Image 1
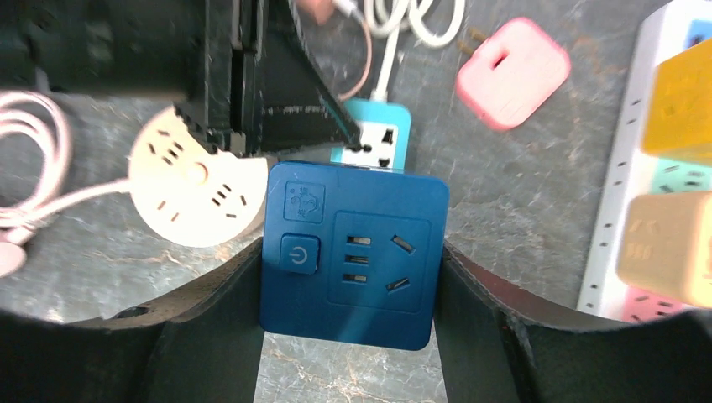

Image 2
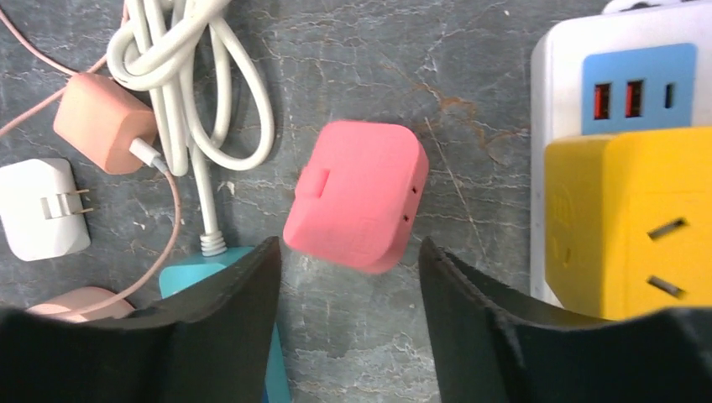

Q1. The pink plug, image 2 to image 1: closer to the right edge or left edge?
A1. right edge

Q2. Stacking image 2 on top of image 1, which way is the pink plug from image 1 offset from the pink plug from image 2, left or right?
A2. right

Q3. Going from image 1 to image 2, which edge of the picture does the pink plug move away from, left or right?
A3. right

